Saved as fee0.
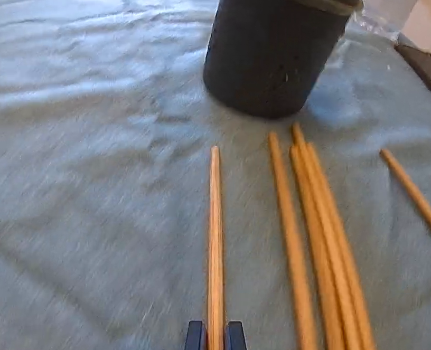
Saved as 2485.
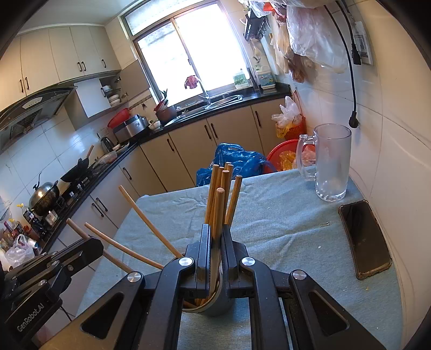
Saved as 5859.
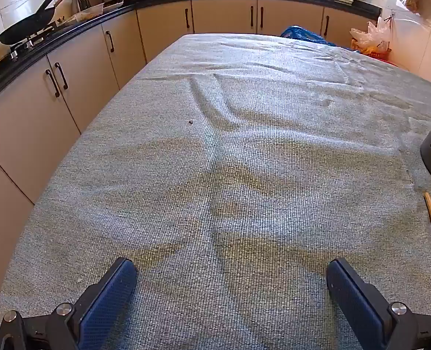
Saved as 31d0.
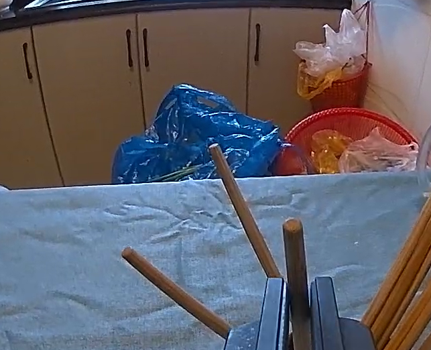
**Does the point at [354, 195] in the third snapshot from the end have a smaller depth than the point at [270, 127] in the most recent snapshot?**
Yep

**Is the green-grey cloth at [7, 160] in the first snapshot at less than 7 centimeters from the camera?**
Nope

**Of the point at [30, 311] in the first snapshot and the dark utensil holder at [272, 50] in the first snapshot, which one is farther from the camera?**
dark utensil holder at [272, 50] in the first snapshot

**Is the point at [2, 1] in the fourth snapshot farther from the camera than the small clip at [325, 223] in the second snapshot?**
Yep

